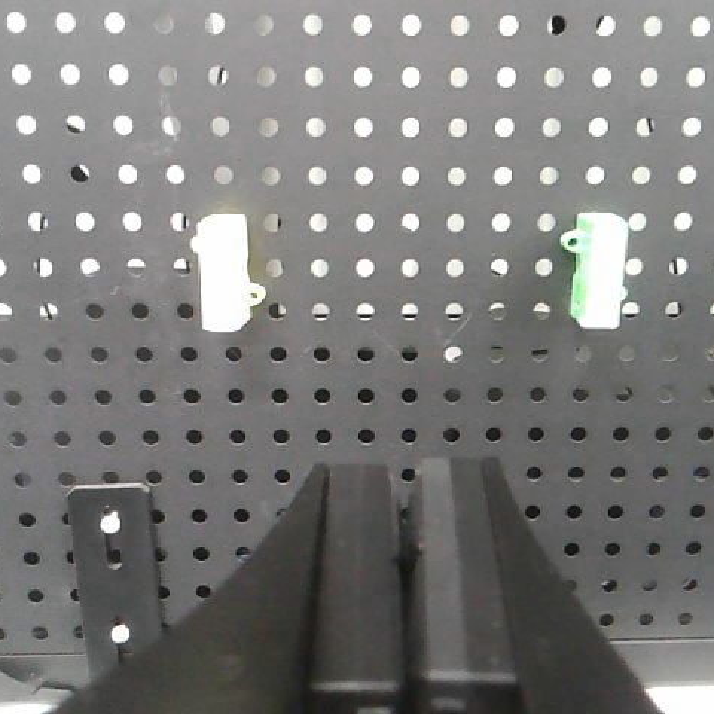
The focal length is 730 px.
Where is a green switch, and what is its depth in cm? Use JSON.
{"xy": [595, 269], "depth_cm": 24.5}
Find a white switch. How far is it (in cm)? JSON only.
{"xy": [222, 269], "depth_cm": 24.1}
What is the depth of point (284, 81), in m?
0.243
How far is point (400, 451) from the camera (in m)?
0.274
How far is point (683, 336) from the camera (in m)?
0.270
